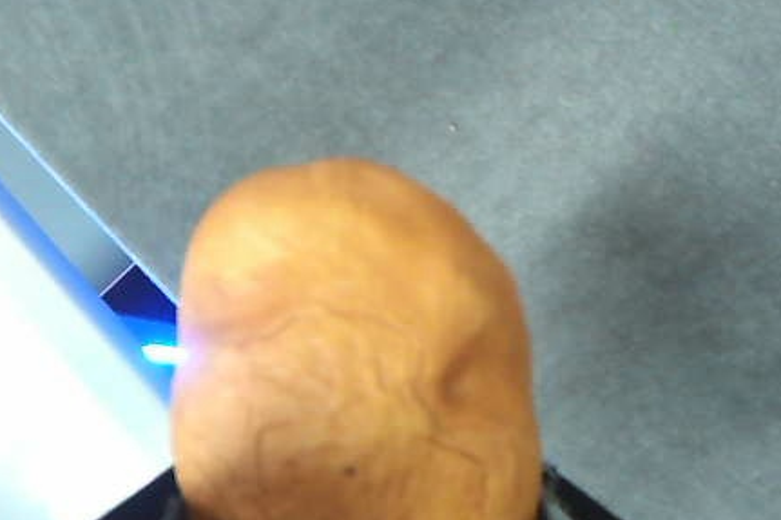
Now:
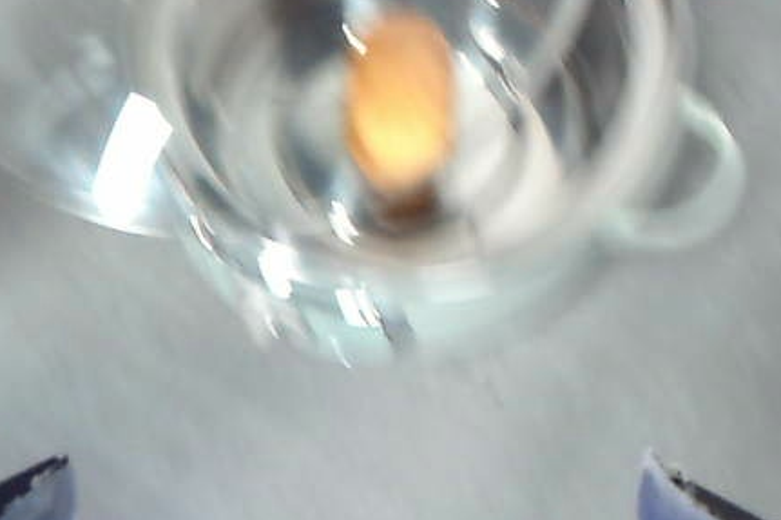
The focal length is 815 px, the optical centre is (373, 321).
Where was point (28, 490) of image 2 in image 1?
on the gripper
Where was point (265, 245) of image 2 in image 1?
out of view
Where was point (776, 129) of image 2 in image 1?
out of view
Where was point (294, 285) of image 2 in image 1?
out of view
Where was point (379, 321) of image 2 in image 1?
out of view
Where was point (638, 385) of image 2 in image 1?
out of view
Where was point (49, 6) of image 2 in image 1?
out of view
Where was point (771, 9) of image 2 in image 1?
out of view
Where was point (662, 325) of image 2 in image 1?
out of view
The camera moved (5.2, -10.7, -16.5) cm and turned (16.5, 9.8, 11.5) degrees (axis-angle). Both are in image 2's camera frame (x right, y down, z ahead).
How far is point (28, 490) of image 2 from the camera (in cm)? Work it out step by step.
Same point in image 1: it moves with the camera, so can't triangulate
Estimated depth ≈ 11.3 cm
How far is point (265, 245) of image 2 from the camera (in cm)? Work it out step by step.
Same point in image 1: out of view, so can't triangulate
Estimated depth ≈ 33.4 cm
